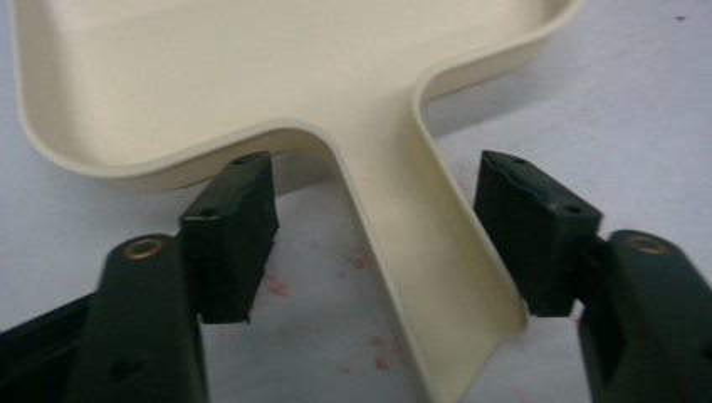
### What's the camera's distance to the surface at (623, 24)?
Roughly 0.13 meters.

### How far is the dustpan at (277, 76) from where the picture was taken?
Roughly 0.12 meters.

### need distance the dustpan at (277, 76) to the surface at (99, 235)
I'd say 0.07 meters.

### Along the viewing direction, how far away is the surface at (501, 64)?
About 0.12 meters from the camera.

### What is the depth value of the surface at (376, 331)?
0.10 meters.

### does the surface at (99, 235) sit closer to the lens than the surface at (153, 267) does
(yes/no)
No.

### What's the range from the camera to the surface at (632, 109)?
0.12 meters, roughly.

